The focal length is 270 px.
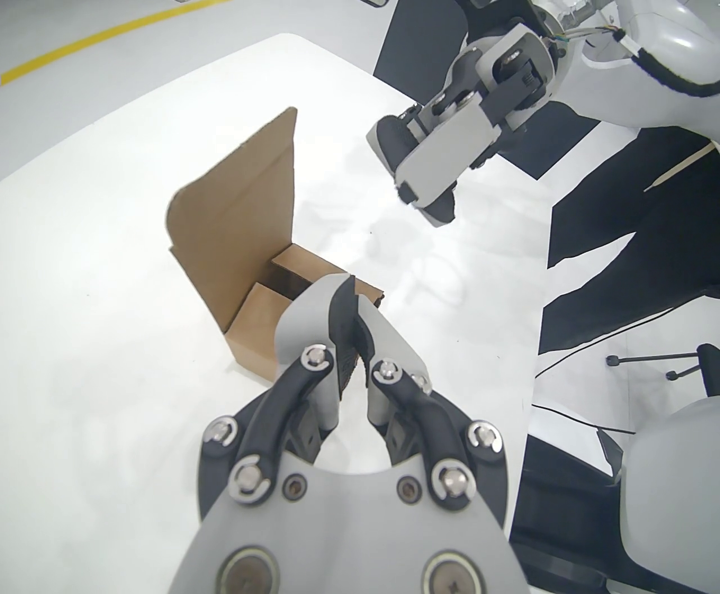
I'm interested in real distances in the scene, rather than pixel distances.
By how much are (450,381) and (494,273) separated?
0.570 ft

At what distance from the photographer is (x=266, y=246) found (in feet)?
0.51

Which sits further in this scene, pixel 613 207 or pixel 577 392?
pixel 577 392

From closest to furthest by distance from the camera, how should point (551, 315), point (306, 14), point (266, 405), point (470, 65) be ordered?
1. point (266, 405)
2. point (470, 65)
3. point (551, 315)
4. point (306, 14)

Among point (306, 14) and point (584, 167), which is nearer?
point (306, 14)

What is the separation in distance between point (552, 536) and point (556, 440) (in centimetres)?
22.2

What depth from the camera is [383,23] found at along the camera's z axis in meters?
2.39

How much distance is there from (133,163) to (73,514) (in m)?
0.32

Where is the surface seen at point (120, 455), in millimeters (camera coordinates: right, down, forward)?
(-163, 109, 178)

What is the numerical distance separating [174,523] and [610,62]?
44.3 centimetres

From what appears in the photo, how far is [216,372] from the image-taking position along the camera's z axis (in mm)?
219

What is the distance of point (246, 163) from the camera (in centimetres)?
10.1

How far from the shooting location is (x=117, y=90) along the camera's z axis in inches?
45.16

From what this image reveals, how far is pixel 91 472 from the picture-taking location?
0.553 feet

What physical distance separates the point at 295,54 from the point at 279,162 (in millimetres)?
496

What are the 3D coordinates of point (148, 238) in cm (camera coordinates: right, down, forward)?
(-19.4, -5.9, 24.9)

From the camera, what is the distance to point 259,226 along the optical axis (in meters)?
0.14

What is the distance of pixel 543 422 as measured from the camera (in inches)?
26.45

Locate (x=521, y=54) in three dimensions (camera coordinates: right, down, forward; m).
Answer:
(0.070, -0.101, 0.101)

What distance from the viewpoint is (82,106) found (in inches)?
41.60

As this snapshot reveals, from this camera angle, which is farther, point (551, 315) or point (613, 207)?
point (551, 315)

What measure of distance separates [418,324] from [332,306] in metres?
0.22

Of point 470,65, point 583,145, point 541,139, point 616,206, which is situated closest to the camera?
point 470,65
